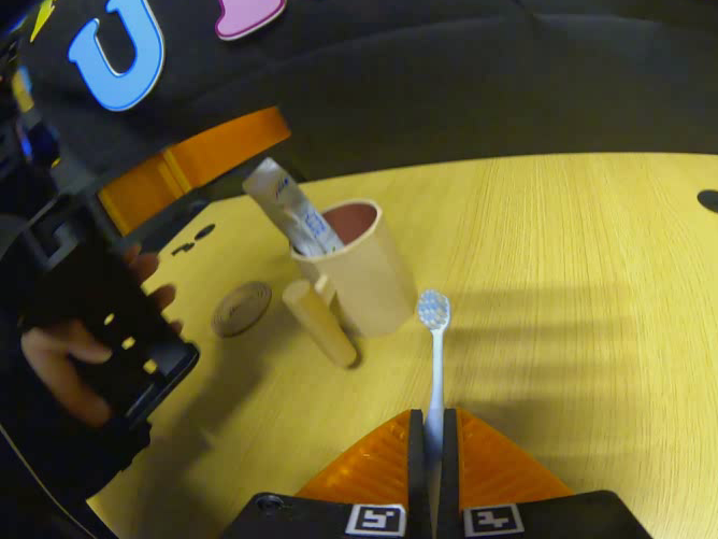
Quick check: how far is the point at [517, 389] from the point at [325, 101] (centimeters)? 46.9
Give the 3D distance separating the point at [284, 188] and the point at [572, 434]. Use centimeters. 26.5
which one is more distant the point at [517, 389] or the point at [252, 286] point at [252, 286]
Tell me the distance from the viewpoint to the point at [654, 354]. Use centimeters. 16.5
